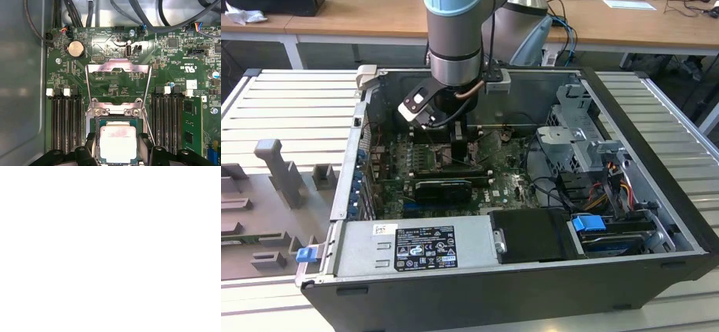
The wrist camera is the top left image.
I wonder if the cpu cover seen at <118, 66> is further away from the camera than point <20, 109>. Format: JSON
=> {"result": true}
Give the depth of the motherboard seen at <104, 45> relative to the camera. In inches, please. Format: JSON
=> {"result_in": 6.9}
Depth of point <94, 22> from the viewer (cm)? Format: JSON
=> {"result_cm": 19.3}
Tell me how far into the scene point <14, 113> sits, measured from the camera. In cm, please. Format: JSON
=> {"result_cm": 12.3}
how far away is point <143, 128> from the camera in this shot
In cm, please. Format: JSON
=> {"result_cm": 16.7}
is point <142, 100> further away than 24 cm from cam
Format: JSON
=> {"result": false}
